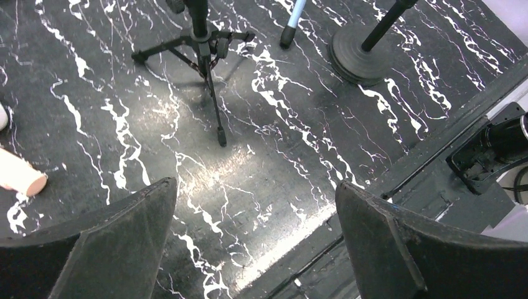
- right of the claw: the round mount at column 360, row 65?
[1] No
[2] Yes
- 2
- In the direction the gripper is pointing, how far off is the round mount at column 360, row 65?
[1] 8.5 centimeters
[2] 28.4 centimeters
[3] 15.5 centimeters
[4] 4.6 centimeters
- 2
